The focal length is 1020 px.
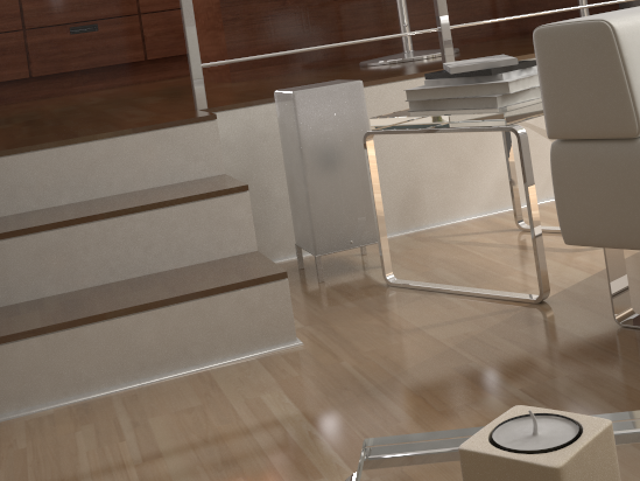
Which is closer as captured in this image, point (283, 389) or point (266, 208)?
point (283, 389)

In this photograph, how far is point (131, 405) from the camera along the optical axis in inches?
77.7

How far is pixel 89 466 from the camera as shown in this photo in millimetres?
1733

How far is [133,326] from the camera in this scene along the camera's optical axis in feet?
6.75

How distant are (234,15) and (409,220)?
1.46 meters

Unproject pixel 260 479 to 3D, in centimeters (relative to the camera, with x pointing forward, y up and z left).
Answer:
(158, -33, 8)

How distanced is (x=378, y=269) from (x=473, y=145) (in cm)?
60

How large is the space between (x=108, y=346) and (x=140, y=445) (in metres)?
0.32

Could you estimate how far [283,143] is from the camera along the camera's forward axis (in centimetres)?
269

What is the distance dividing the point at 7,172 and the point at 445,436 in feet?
5.57

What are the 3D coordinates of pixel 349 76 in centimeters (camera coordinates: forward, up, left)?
(330, 53, -9)

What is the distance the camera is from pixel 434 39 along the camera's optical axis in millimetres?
4308

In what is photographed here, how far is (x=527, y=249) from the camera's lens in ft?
8.59

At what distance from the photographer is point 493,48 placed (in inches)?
146

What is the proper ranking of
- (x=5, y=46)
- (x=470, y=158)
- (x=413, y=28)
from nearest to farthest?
(x=470, y=158)
(x=413, y=28)
(x=5, y=46)

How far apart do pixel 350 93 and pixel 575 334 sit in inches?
35.5

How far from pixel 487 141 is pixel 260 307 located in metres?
1.19

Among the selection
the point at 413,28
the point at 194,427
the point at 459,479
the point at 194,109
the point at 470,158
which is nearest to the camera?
the point at 459,479

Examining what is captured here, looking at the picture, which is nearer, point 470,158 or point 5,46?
point 470,158

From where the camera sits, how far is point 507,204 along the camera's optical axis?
310cm

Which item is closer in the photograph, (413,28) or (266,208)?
(266,208)

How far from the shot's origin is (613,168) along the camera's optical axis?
1702 millimetres

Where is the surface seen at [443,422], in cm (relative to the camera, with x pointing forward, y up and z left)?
(167, -27, -19)
